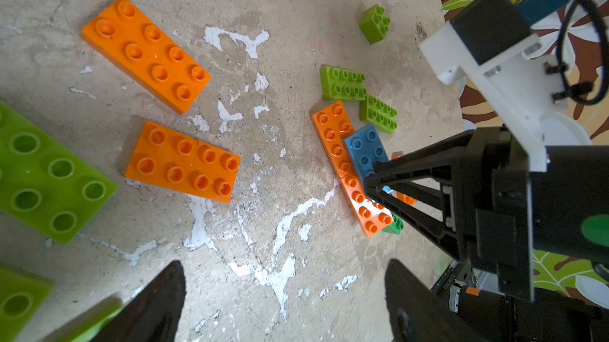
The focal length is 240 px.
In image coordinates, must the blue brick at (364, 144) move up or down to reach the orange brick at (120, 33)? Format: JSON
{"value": "up"}

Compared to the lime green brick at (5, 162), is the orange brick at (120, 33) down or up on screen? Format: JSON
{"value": "up"}

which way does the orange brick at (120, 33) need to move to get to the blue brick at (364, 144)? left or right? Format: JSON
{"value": "right"}

